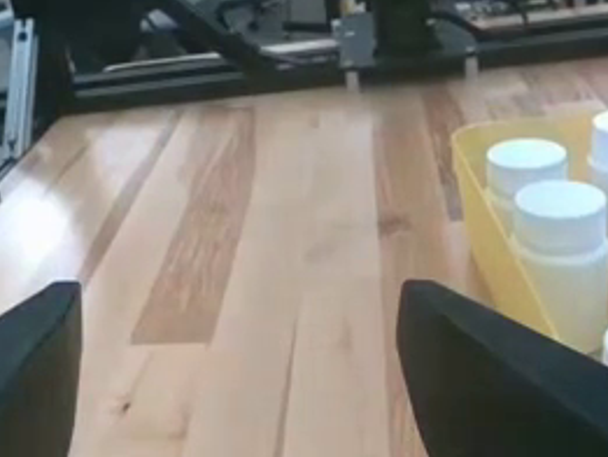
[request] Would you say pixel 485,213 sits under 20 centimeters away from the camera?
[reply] No.
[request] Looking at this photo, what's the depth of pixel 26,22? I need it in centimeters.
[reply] 72.9 centimeters.
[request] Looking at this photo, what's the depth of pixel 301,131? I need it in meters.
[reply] 0.647 meters.
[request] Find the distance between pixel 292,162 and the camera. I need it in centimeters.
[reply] 59.4 centimeters.
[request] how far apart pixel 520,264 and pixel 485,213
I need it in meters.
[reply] 0.057 meters.
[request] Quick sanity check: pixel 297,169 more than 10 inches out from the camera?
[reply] Yes.
